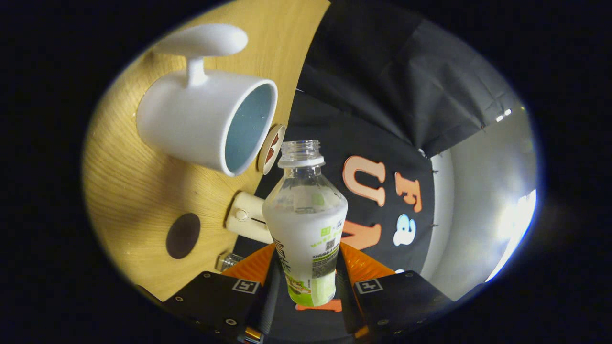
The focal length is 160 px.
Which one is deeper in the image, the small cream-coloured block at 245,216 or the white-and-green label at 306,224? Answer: small cream-coloured block
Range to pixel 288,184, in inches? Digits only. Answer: 3.7
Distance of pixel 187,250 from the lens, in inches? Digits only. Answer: 6.7
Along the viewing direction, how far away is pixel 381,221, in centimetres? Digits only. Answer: 68.6
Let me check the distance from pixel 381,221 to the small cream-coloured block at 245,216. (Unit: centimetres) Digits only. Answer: 63.7
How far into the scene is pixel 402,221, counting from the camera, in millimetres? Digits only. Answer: 739
